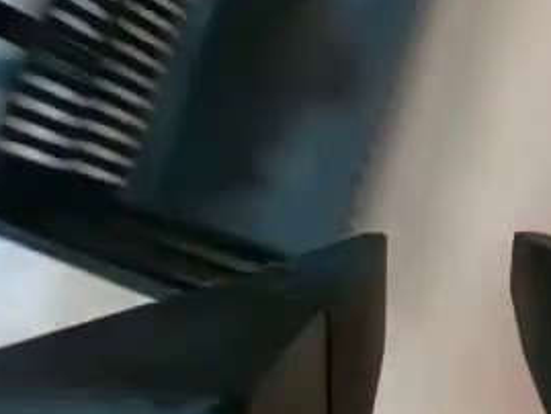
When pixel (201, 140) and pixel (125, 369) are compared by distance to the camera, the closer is pixel (125, 369).
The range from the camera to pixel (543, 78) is 20.1 centimetres.
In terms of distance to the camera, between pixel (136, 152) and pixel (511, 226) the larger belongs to pixel (136, 152).
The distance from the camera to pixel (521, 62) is 20.5 centimetres.
